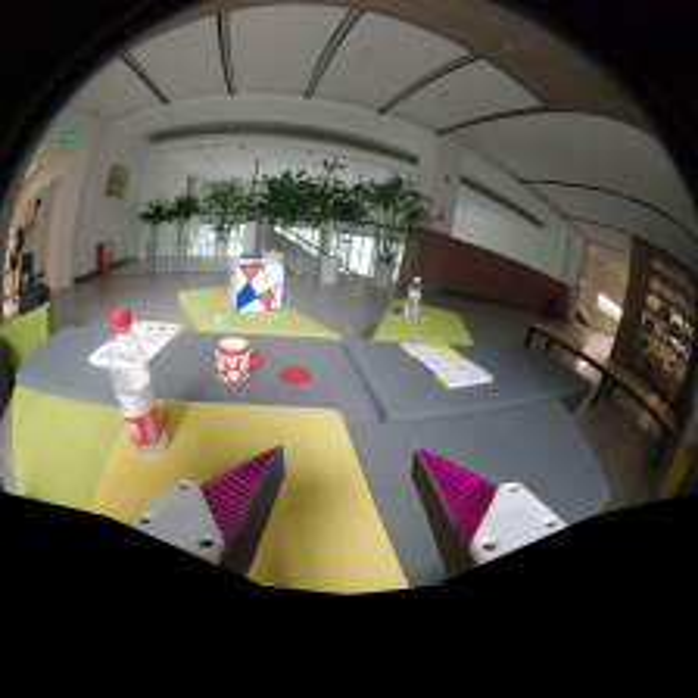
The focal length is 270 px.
The spot at pixel <444, 244> — depth? Give it in meters. I'd estimate 4.45 meters.
What distance separates the small flat red disc @ <297, 375> from the camera? Give it in meters. That's 0.73 meters.
Determine the distance from the small flat red disc @ <297, 375> to the small red-and-white patterned cup @ <232, 366>. Give it in meters. About 0.19 meters apart.
Which has the lower depth value, the spot at pixel <369, 372> or the small red-and-white patterned cup @ <232, 366>? It looks like the small red-and-white patterned cup @ <232, 366> is nearer.
If I'm looking through this camera, how far away is the spot at pixel <534, 229>? Give it in meters. That's 6.64 meters.
the depth at the spot at pixel <412, 169>? Give it in meters. Maybe 5.33 meters.
Let me know the depth of the spot at pixel <350, 176>. Give it in meters. It's 5.63 meters away.
How far is the spot at pixel <275, 166> from me, looking through this camera? Give it in meters. 5.30 meters or so.
